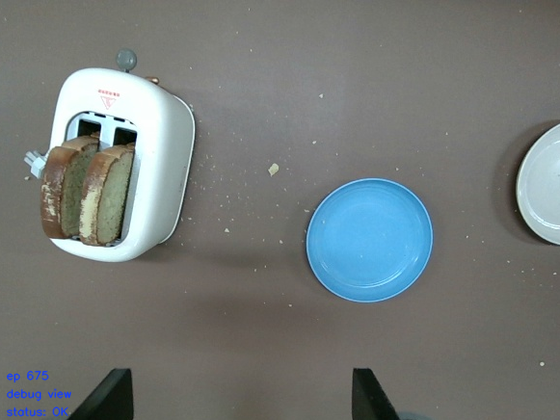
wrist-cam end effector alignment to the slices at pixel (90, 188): left: 6.4 inches / up: 3.6 inches
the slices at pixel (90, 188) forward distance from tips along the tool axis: 8.0 inches
